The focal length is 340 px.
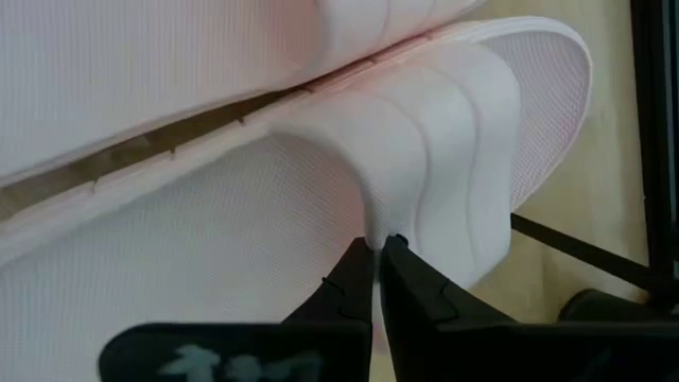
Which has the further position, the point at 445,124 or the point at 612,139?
the point at 612,139

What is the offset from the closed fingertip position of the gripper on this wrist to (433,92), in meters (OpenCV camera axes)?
(0.022, -0.053, 0.009)

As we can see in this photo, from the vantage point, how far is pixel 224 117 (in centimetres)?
14.3

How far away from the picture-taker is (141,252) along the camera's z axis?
130 millimetres

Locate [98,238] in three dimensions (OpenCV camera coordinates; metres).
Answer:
(-0.086, 0.016, 0.120)

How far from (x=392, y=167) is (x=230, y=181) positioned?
0.216 feet

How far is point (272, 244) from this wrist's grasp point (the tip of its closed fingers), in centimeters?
5.6

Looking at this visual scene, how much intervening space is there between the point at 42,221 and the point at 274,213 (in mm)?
78

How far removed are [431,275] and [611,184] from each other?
11.87 inches

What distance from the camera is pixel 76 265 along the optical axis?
120mm

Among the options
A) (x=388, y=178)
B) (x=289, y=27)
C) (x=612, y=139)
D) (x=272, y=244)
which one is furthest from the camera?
(x=612, y=139)

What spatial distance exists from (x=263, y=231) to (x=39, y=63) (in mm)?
93

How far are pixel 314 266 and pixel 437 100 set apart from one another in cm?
8.5

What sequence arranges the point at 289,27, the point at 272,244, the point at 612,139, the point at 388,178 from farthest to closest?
the point at 612,139 > the point at 272,244 > the point at 289,27 > the point at 388,178

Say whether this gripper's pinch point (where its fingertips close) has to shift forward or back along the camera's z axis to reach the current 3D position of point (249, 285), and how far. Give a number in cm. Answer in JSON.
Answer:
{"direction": "forward", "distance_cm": 4.3}

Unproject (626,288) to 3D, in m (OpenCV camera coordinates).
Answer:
(0.282, 0.094, 0.334)

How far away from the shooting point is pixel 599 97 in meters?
0.261

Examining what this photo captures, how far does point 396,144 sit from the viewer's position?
0.351ft

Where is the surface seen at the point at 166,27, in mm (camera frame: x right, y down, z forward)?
(-61, -57, 117)

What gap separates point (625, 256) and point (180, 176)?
39.0 cm

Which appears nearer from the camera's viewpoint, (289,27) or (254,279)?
(289,27)

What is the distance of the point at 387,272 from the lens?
3.32 inches

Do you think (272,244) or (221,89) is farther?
(272,244)

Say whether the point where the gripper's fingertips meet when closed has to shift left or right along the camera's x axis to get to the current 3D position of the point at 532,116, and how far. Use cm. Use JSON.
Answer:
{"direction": "right", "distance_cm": 8.3}

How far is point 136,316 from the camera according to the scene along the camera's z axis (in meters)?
0.136

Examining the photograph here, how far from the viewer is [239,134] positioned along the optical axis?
0.126 m

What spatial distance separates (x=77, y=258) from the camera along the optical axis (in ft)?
0.390
